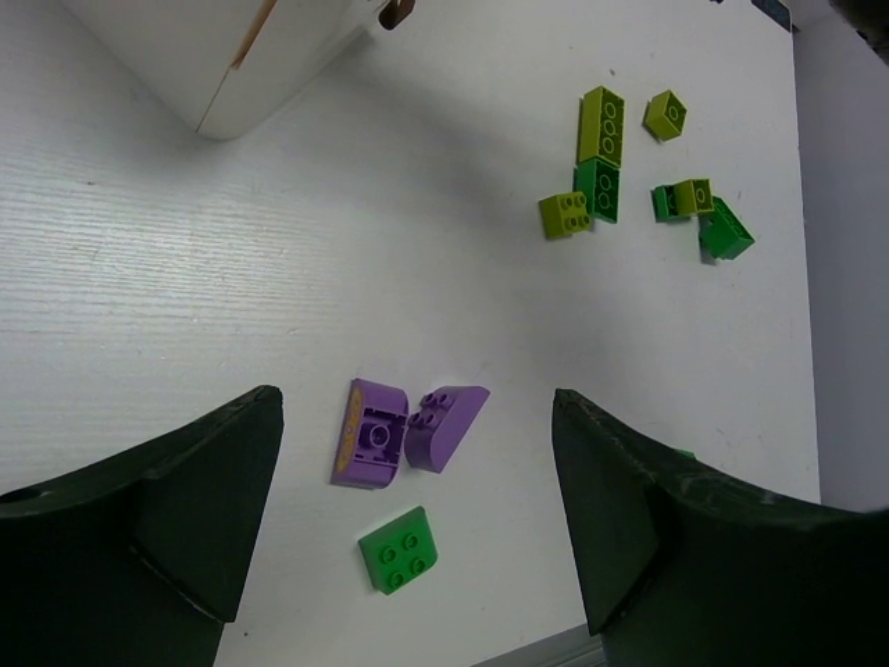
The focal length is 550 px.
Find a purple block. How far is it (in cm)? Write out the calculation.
Pixel: (436, 430)
Edge pixels: (412, 465), (462, 386)
Apparent span = sqrt((462 - 412)**2 + (465 - 386)**2) = 93 px
Real span ~ 5.9 cm
Distance from the camera = focal length * real span / apparent span = 550 * 5.9 / 93 = 34.9 cm
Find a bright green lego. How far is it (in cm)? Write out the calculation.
Pixel: (399, 552)
Edge pixels: (368, 570), (431, 535)
Apparent span = sqrt((431 - 368)**2 + (570 - 535)**2) = 72 px
Real span ~ 4.4 cm
Distance from the camera = focal length * real span / apparent span = 550 * 4.4 / 72 = 33.6 cm
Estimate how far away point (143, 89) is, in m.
0.28
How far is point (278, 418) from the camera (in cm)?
15.0
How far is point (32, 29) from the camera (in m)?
0.26
